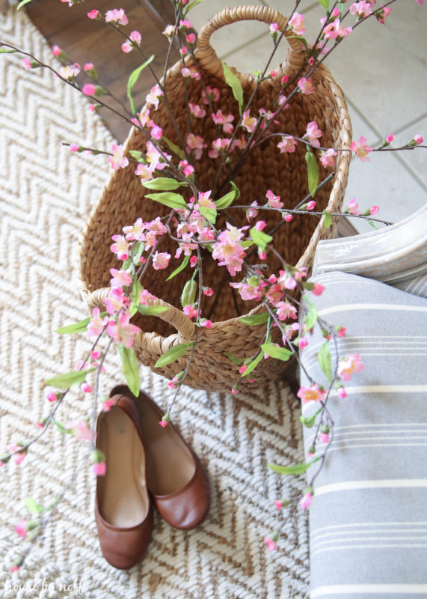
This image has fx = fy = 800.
[request] Please identify which of the pair of brown ballet flats and the basket handle near <164, 316> is nearest the camera.
[reply] The basket handle.
[request] Please identify which of the brown leather flat shoe near <122, 487> and the green leaf near <133, 81> is nearest the camera.
[reply] The green leaf.
[request] Please identify which of pixel <342, 452> and pixel <17, 283> is nearest the camera.
[reply] Pixel <342, 452>.
[request] What is the distance between the camera and pixel <181, 436>? (in centimetres)
[reply] 114.8 cm.
